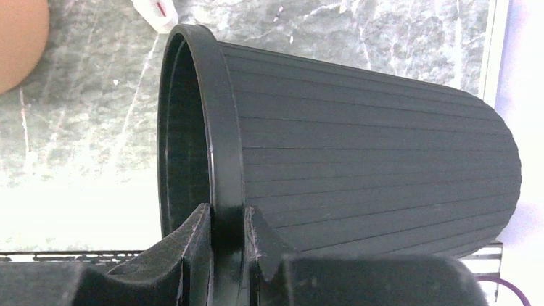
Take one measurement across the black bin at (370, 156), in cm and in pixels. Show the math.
True span: about 31.6 cm
Edge pixels: (158, 127), (520, 170)
Span in pixels = sqrt((520 - 158)^2 + (170 - 127)^2) = 365 px
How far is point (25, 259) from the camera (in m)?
0.422
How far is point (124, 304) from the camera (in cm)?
4.8
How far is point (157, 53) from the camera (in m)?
0.390
